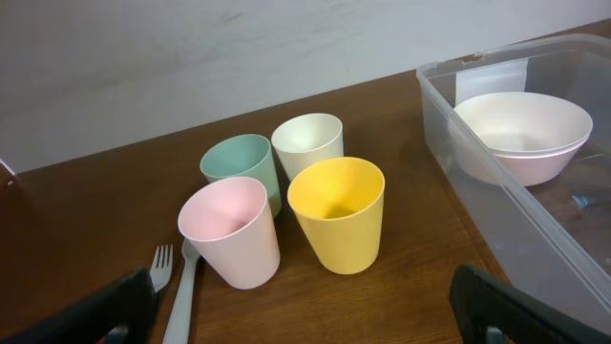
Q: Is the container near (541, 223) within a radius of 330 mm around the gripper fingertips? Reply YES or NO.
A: YES
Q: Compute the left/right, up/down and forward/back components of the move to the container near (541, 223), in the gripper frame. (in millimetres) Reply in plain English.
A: Using the gripper's own axes, the move from the fingertips to the container near (541, 223) is 133 mm to the right, 30 mm down and 73 mm forward.
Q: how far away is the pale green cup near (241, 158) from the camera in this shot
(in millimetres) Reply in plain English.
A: Estimated at 367 mm.
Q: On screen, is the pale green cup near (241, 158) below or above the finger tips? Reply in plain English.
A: In the picture, the pale green cup near (241, 158) is above the finger tips.
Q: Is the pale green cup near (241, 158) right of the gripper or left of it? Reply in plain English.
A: Going by the photo, left.
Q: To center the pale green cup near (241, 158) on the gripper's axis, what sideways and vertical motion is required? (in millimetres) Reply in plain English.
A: It's 78 mm to the left and 74 mm down in the gripper's frame.
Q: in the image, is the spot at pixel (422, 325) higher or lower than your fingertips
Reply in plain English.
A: In the image, the spot at pixel (422, 325) appears lower than the fingertips.
